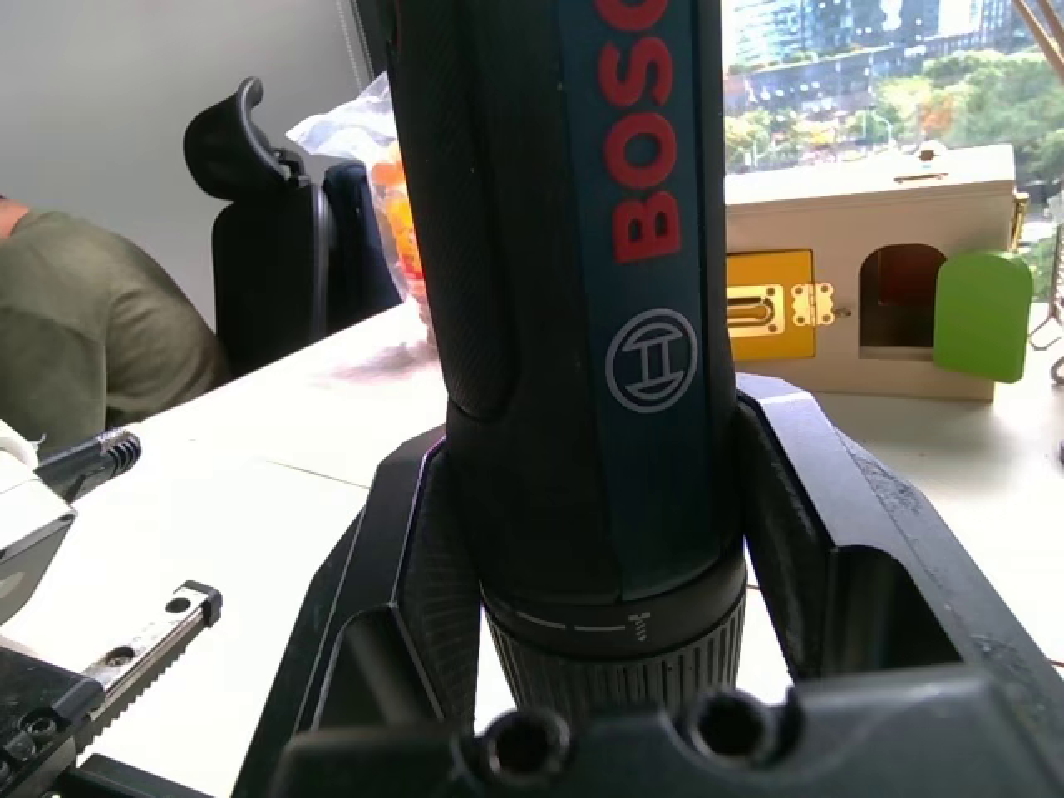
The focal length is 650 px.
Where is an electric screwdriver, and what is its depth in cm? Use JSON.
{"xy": [559, 120], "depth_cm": 5.8}
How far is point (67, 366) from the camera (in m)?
0.75
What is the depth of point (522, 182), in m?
0.06
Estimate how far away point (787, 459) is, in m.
0.07
